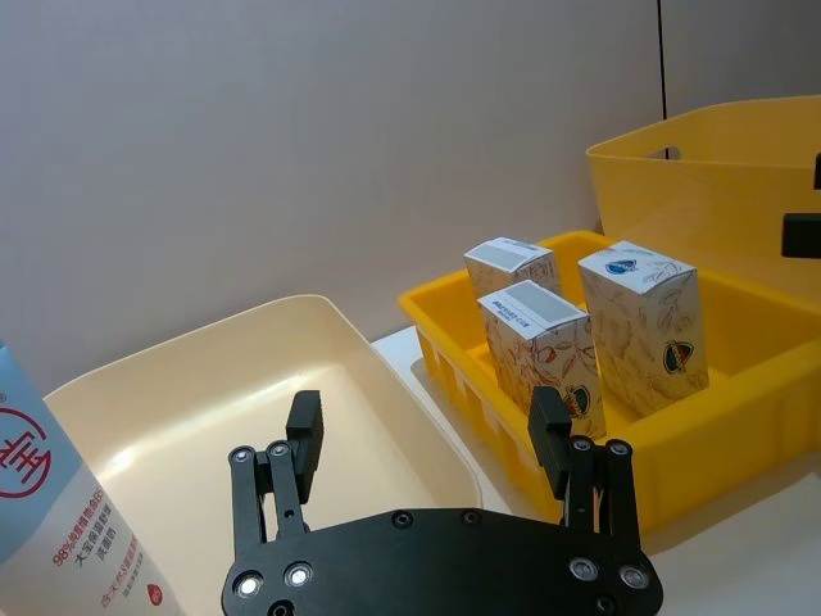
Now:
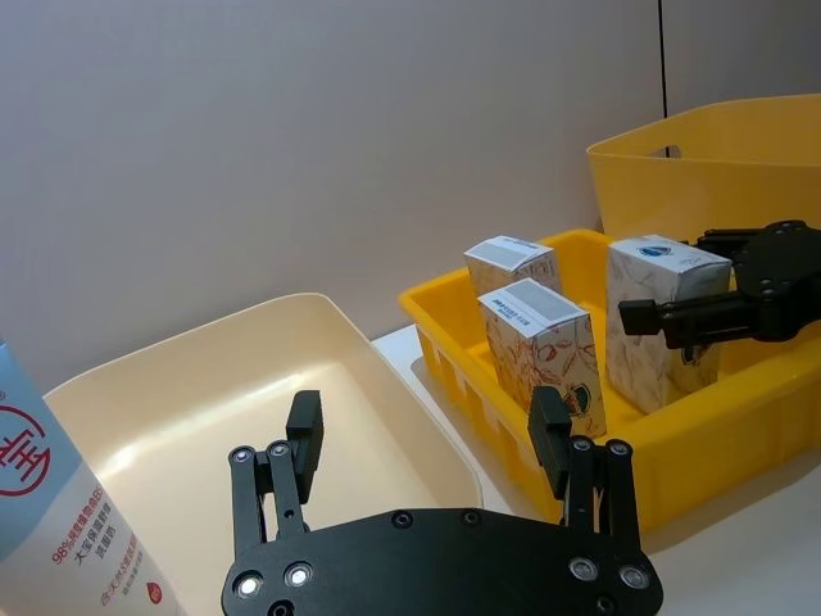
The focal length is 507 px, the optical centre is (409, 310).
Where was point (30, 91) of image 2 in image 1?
[30, 94]
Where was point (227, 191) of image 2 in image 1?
[227, 193]
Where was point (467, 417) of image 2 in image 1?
[467, 418]
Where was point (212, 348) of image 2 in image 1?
[212, 349]
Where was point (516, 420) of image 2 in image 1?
[515, 421]
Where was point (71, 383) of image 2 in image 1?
[71, 384]
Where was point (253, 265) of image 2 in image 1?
[253, 266]
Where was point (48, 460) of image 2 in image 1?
[48, 462]
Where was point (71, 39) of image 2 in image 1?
[71, 41]
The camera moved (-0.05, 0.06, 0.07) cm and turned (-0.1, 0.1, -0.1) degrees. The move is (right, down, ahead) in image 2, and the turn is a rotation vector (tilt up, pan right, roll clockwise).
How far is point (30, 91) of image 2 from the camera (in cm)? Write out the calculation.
In image 1: (30, 94)
Lens distortion: small
Without the rotation = (30, 94) rotated by (0.1, -0.1, 0.1) degrees = (29, 92)
Disparity in x = 29 − 30 = -1 px, too small to triangulate
Depth by eye ≈ 35.4 cm
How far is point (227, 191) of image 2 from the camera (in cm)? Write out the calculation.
In image 1: (227, 193)
Lens distortion: small
Without the rotation = (227, 193) rotated by (0.1, -0.1, 0.1) degrees = (226, 192)
Disparity in x = 226 − 227 = -1 px, too small to triangulate
Depth by eye ≈ 42.2 cm
